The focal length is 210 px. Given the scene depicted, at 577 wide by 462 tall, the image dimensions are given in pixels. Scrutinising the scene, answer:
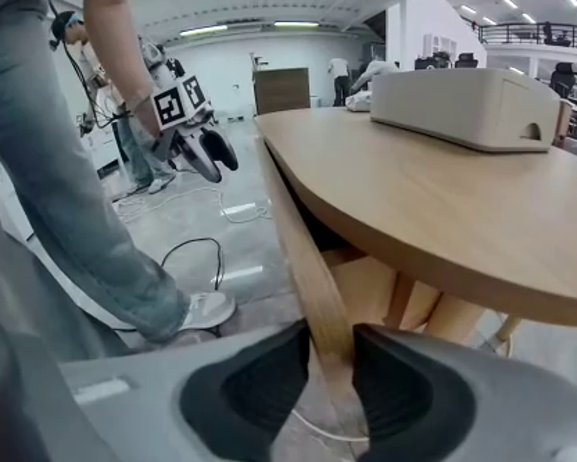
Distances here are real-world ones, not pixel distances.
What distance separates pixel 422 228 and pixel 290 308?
1.827ft

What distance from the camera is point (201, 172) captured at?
377 mm

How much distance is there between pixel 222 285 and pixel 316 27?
6.967m

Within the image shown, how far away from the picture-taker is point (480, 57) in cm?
312.7

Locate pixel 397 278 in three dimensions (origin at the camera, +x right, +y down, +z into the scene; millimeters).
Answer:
(75, 34, 133)

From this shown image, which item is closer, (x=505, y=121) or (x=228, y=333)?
(x=505, y=121)

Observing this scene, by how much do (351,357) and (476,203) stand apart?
105 mm

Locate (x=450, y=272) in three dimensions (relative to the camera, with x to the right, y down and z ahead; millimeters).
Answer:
(56, 16, 60)

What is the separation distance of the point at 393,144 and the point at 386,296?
149mm

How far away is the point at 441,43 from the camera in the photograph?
9.916 ft

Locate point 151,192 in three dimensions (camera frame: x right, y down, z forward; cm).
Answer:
(-108.8, -29.0, 155.4)

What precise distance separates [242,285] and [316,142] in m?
0.568

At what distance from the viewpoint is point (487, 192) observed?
0.294ft

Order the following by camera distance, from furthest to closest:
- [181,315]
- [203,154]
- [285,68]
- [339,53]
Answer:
1. [339,53]
2. [285,68]
3. [181,315]
4. [203,154]

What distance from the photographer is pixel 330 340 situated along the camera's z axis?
9.8 centimetres

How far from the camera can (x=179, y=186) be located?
1555 mm

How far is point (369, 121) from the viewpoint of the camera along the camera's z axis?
348 millimetres

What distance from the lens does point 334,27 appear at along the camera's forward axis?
4.384 meters

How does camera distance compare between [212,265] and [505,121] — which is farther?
[212,265]

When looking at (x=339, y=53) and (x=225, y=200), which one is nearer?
(x=225, y=200)

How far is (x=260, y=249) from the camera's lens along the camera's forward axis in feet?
2.704

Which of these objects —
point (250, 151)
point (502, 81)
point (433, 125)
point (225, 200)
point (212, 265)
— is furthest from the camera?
point (250, 151)

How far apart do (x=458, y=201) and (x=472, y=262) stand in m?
0.048
